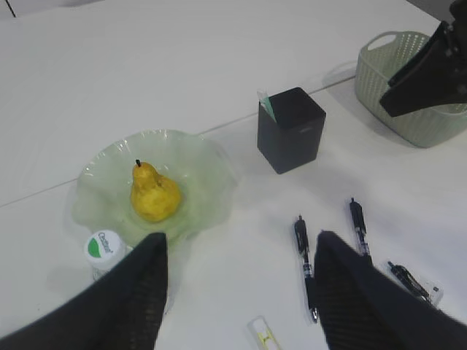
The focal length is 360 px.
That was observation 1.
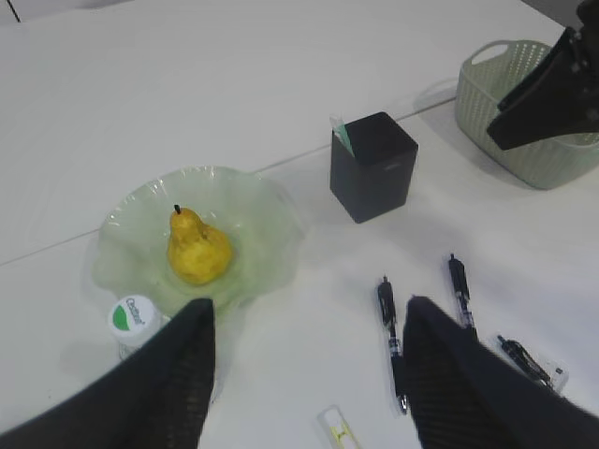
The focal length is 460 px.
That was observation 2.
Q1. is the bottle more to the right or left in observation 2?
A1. left

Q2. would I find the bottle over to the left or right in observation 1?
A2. left

